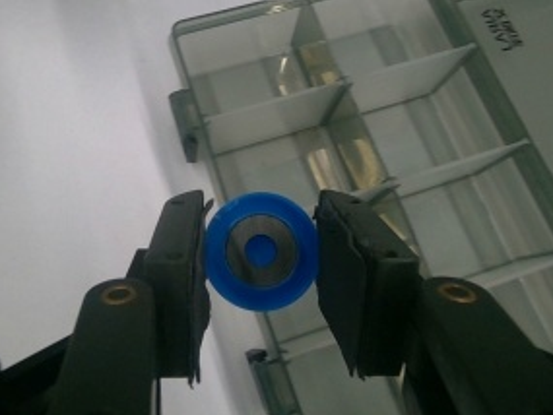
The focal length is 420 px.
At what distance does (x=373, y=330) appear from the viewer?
75 millimetres

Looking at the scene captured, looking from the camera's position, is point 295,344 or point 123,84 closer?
point 295,344

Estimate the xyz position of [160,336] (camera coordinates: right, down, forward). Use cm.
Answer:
(-2.0, 2.2, 7.0)

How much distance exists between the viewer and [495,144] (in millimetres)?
207

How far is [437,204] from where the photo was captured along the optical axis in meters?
0.220

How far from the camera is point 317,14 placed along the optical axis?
8.22 inches

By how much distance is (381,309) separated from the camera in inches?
2.91

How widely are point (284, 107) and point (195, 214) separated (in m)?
0.112

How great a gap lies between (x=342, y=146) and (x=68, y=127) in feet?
0.455

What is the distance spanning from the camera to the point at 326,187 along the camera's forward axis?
0.703 ft

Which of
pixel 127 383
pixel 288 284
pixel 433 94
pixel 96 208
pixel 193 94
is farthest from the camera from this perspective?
pixel 433 94

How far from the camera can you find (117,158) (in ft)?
0.665

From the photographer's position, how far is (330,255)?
0.086 metres

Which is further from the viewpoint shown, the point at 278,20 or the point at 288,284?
the point at 278,20

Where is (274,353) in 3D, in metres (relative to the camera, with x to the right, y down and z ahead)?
(-0.001, 0.053, 0.154)

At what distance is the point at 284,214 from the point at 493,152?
13.2 centimetres

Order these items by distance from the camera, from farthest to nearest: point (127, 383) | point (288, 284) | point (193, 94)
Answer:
point (193, 94) > point (288, 284) > point (127, 383)

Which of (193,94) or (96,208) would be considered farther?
(96,208)

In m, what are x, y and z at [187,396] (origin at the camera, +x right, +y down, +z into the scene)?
(-0.039, 0.082, 0.181)

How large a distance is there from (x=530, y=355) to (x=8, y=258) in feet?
0.656

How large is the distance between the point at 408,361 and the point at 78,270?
0.523 ft

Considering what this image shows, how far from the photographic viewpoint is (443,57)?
0.196 m
